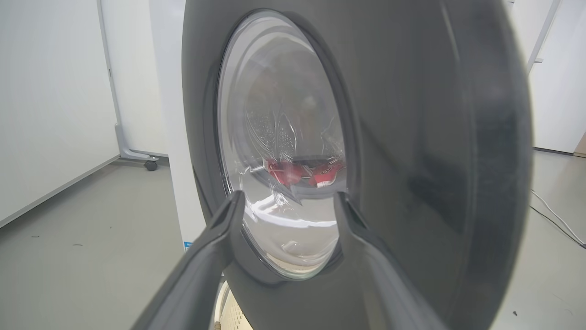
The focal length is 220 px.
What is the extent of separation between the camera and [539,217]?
1.197 meters

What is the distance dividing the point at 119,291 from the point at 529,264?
4.606 feet

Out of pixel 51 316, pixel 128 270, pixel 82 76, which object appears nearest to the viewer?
pixel 51 316

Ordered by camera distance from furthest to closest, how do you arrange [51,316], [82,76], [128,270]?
[82,76]
[128,270]
[51,316]

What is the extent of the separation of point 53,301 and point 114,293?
122mm

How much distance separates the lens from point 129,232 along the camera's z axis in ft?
2.185

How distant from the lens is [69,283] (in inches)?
19.70

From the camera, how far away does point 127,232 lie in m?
0.665

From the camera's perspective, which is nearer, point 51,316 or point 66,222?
point 51,316

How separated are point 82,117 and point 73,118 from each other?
3.5 cm

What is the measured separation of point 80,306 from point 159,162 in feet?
2.822

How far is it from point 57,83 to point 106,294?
817 millimetres

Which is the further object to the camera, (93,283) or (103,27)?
(103,27)

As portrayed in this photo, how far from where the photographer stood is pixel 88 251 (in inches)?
22.97

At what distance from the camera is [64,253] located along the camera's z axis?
0.563 meters

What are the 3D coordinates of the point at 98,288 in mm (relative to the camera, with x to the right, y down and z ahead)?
(-463, 268, 509)

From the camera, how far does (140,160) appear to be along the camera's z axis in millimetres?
1191

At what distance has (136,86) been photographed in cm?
102.1

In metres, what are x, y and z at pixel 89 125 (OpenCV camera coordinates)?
(-0.896, -0.219, 0.948)

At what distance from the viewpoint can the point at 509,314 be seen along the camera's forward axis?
0.639 meters

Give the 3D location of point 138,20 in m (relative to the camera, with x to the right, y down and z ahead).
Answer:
(-0.646, -0.648, 0.894)

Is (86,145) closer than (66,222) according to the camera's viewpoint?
No

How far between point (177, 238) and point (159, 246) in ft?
0.175
